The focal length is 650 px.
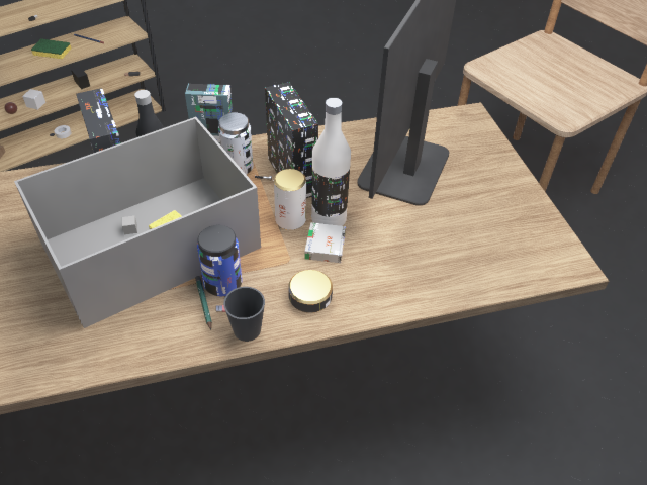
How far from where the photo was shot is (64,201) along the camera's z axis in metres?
1.318

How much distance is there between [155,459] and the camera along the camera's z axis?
1.666 meters

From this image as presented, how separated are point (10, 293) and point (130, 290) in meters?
0.253

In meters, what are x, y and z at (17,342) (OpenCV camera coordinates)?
(-0.560, 0.182, 1.188)

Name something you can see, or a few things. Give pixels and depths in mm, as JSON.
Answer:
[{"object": "can", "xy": [290, 199], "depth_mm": 1323}, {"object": "cube", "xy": [129, 224], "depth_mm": 1353}, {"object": "box", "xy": [290, 131], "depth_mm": 1321}, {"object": "cup", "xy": [245, 307], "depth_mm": 1211}]

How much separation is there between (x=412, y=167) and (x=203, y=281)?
551mm

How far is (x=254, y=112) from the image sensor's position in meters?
2.672

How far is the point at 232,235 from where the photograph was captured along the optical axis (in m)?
1.200

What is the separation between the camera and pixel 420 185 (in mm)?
1487

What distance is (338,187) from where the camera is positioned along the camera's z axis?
1.311 metres

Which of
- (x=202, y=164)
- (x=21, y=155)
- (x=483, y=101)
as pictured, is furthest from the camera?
(x=483, y=101)

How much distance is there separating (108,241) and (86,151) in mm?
1266

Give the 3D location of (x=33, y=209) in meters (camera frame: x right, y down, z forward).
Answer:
(-0.575, -0.065, 1.289)

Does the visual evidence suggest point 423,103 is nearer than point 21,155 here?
Yes

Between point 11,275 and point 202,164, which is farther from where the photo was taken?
point 202,164

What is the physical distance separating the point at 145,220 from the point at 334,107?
0.495 m

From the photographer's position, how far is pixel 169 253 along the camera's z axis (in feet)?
3.976

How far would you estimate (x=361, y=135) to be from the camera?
5.316 feet
